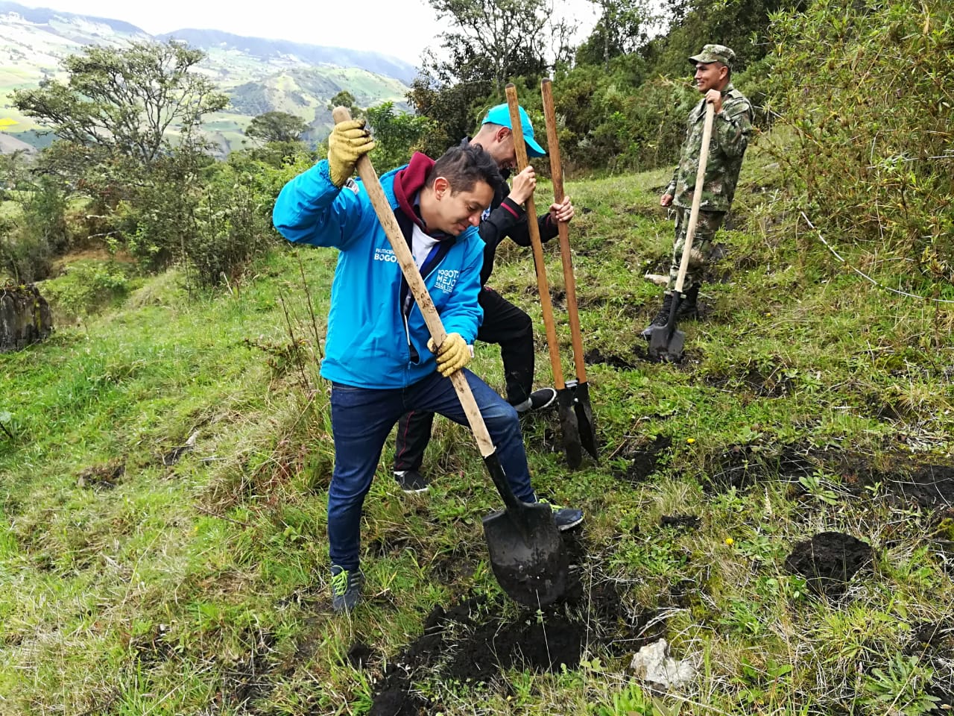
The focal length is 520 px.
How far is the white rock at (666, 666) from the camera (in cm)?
176.0
